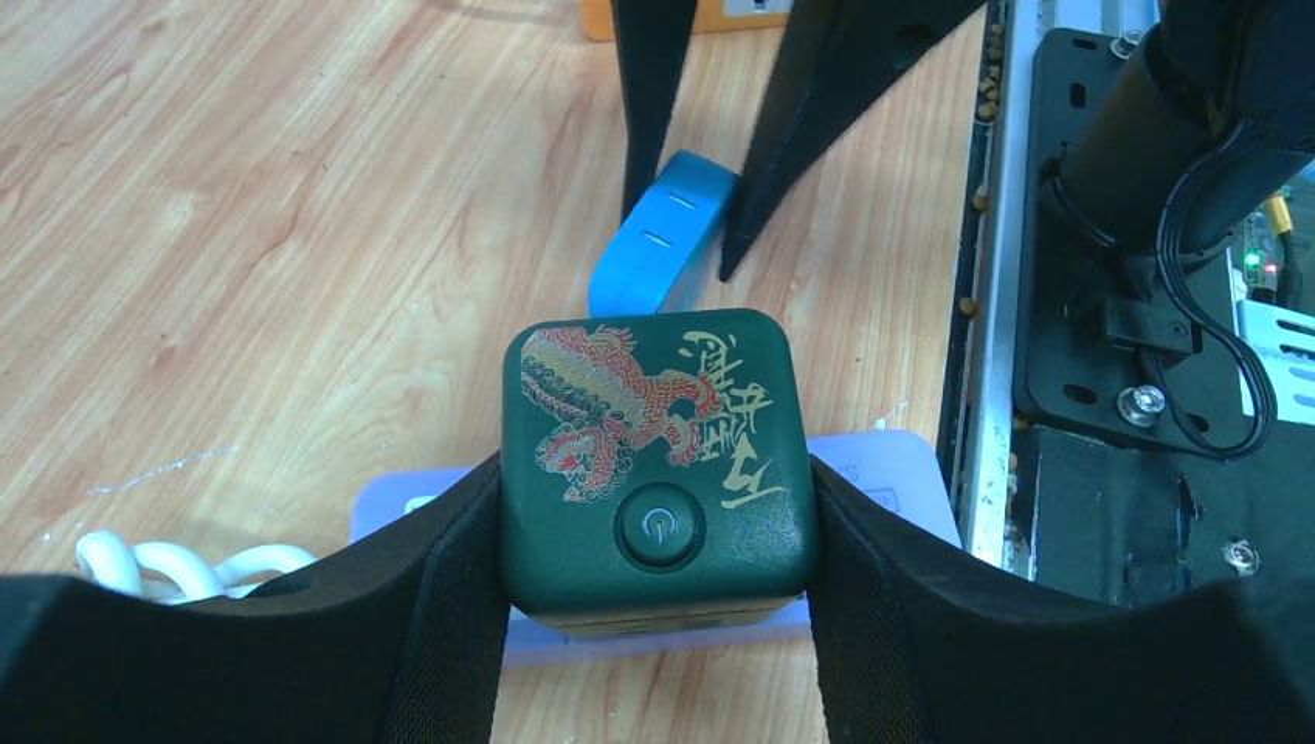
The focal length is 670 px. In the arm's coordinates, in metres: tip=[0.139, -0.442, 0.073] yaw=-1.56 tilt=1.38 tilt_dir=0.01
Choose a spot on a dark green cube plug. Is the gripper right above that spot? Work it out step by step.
Dark green cube plug: at (659, 535)
Where the gripper would land: (666, 461)
Gap right in the image ≈ 0.000 m
Gap up in the image ≈ -0.026 m
Image right, in the arm's axes = (cos(yaw), sin(yaw)) = (cos(-1.56), sin(-1.56)) = (0.011, -1.000)
Image up, in the arm's axes = (-sin(yaw), cos(yaw)) = (1.000, 0.011)
Move = gap right × image right + gap up × image up = 0.000 × (0.011, -1.000) + (-0.026) × (1.000, 0.011) = (-0.026, 0.000) m
New position = tip + move = (0.139, -0.442) + (-0.026, 0.000) = (0.113, -0.442) m
Distance to move = √((-0.026)² + 0.000²) = 0.026 m
Lined up (within 0.02 m)? 0.026 ≥ 0.02, so no
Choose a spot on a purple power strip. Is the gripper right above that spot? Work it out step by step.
Purple power strip: at (883, 461)
Where the gripper would land: (666, 461)
Gap right in the image ≈ 0.059 m
Gap up in the image ≈ 0.013 m
Image right, in the arm's axes = (cos(yaw), sin(yaw)) = (cos(-1.56), sin(-1.56)) = (0.011, -1.000)
Image up, in the arm's axes = (-sin(yaw), cos(yaw)) = (1.000, 0.011)
Move = gap right × image right + gap up × image up = 0.059 × (0.011, -1.000) + 0.013 × (1.000, 0.011) = (0.014, -0.059) m
New position = tip + move = (0.139, -0.442) + (0.014, -0.059) = (0.153, -0.501) m
Distance to move = √(0.014² + (-0.059)²) = 0.061 m
Lined up (within 0.02 m)? 0.061 ≥ 0.02, so no
